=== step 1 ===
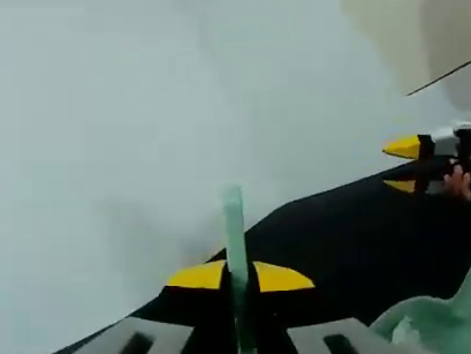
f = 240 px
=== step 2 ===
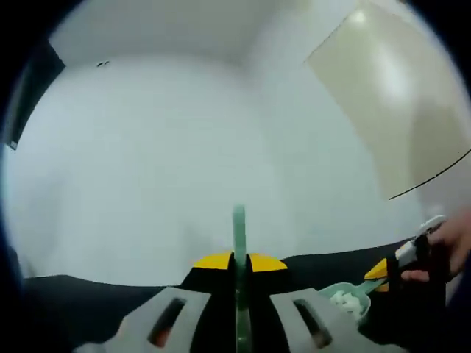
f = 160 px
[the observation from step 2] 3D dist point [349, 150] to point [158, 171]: 0.805 m
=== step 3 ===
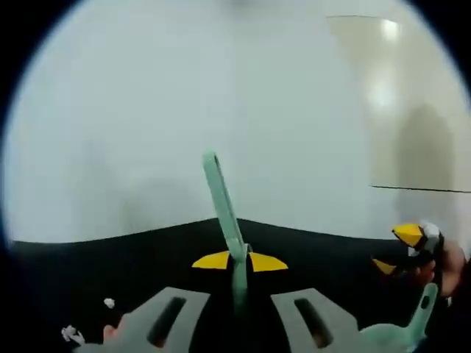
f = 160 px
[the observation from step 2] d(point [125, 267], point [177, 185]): 0.436 m
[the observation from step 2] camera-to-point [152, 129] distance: 0.679 m
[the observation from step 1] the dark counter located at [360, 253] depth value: 0.311 m
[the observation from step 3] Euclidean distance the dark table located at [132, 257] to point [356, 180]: 0.592 m
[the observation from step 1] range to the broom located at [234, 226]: 0.104 m
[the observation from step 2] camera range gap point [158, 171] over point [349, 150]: 0.138 m
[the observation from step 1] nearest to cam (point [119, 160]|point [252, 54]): point [119, 160]
